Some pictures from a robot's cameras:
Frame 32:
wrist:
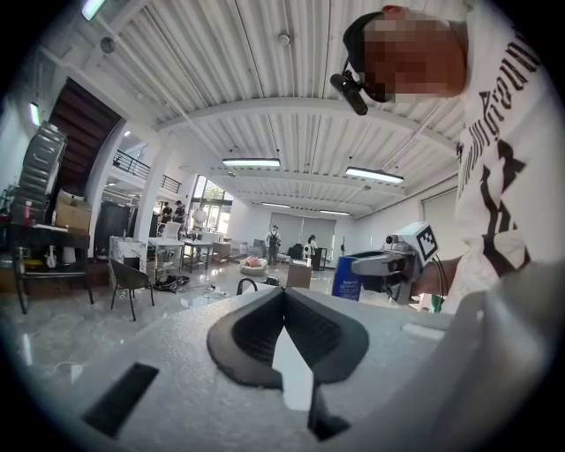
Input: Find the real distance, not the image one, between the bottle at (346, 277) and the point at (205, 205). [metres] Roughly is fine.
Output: 6.4
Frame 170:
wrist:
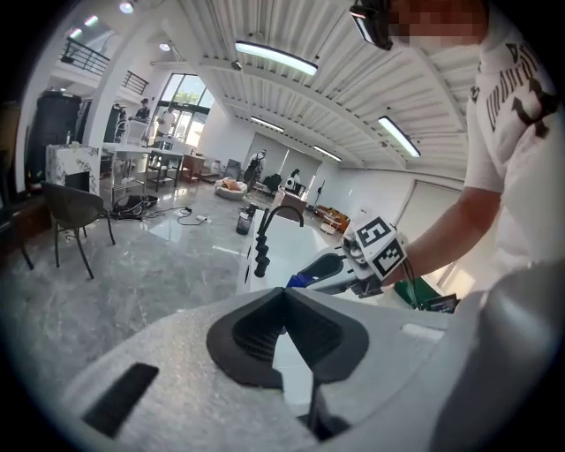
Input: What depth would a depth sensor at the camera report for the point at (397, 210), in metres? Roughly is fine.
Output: 3.2
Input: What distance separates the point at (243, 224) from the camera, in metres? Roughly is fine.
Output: 2.0
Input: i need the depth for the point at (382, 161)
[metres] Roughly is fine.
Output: 3.8
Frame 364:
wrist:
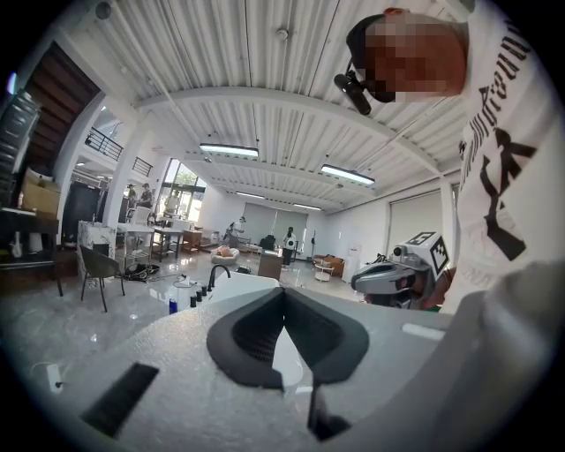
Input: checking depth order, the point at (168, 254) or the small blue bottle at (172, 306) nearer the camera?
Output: small blue bottle at (172, 306)
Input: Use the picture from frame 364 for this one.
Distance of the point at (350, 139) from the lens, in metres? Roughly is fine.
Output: 1.9
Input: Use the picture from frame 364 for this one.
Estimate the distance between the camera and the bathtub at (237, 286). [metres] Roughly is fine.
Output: 1.6
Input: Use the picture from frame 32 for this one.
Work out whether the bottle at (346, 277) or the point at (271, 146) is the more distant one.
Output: point at (271, 146)
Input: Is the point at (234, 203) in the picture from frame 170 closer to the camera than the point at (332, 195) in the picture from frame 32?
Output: Yes.
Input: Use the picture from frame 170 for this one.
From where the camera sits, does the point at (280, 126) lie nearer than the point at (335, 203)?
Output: Yes.
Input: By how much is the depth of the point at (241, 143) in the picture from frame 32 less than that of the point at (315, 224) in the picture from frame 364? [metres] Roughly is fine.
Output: 3.3
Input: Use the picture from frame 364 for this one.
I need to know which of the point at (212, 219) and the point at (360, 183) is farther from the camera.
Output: point at (212, 219)
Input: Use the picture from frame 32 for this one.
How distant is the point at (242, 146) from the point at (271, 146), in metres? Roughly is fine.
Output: 0.6
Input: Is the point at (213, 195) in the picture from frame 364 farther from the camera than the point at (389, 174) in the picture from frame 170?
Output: Yes.
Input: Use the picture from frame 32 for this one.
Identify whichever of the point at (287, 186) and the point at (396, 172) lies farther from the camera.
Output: point at (287, 186)
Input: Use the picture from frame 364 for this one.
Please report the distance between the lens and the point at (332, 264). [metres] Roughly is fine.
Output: 4.6
